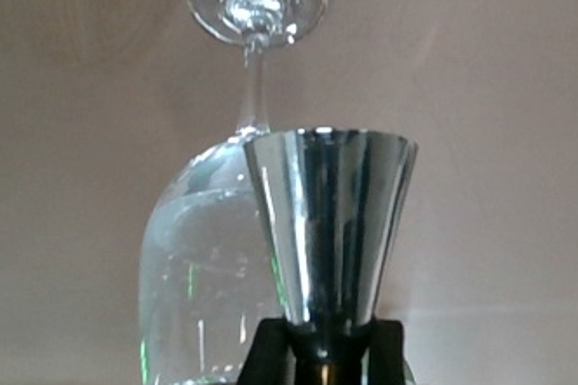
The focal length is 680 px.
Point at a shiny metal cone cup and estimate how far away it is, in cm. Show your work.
Position in the image: (333, 185)
Endpoints: (330, 129), (330, 357)
Span in the image = 357 - 129 = 228 px
Actual span: about 4.9 cm
Distance = focal length * actual span / span in the image = 680 * 4.9 / 228 = 14.6 cm
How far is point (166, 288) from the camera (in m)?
0.23
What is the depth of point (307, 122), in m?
0.43
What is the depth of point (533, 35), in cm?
37.6
